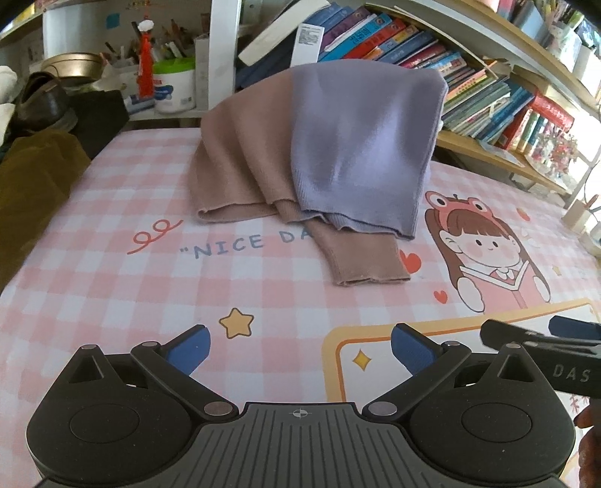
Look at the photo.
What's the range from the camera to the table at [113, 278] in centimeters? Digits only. 20.3
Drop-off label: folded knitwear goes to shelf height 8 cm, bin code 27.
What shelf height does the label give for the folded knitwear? The label gives a shelf height of 8 cm.
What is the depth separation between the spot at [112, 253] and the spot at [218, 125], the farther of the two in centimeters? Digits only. 9.0
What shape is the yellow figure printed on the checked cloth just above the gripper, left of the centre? A five-pointed star
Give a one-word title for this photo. Tabletop
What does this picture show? A black gripper with blue pads reaches over a pink checked tabletop where a brown and purple knit garment lies in front of shelves of books.
